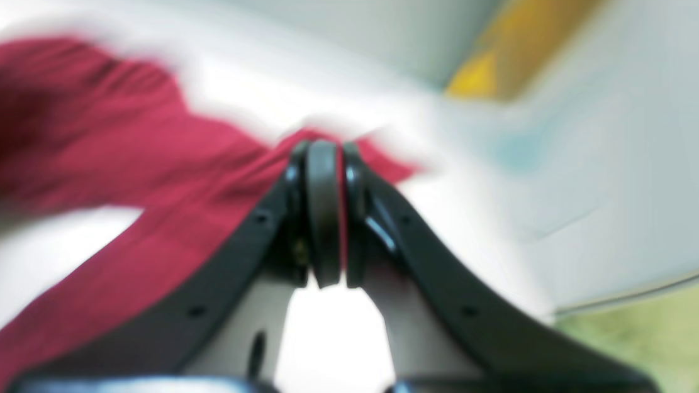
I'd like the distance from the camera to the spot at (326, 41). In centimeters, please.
It's about 56.3 centimetres away.
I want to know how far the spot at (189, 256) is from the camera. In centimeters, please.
Estimated at 34.2 centimetres.
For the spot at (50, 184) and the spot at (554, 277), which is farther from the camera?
The spot at (554, 277), I'd say.
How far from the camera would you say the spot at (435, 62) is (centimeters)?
Estimated at 56.8 centimetres.
